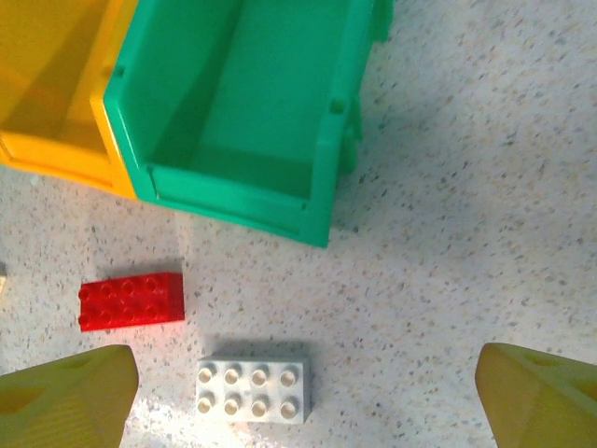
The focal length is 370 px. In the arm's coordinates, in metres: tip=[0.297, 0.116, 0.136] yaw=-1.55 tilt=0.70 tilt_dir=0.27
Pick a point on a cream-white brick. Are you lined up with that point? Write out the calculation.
Cream-white brick: at (253, 390)
Spot straight below the gripper: (348, 331)
Gap right in the image ≈ -0.052 m
Gap up in the image ≈ -0.031 m
Image right, in the arm's axes = (cos(yaw), sin(yaw)) = (cos(-1.55), sin(-1.55)) = (0.021, -1.000)
Image up, in the arm's axes = (-sin(yaw), cos(yaw)) = (1.000, 0.021)
Move = gap right * image right + gap up * image up = -0.052 * (0.021, -1.000) + (-0.031) * (1.000, 0.021) = (-0.032, 0.051) m
Goal = tip + move = (0.297, 0.116) + (-0.032, 0.051) = (0.265, 0.167) m
Length of the move = sqrt((-0.032)^2 + 0.051^2) = 0.060 m
Lined up (within 0.02 m)? 0.060 >= 0.02, so no
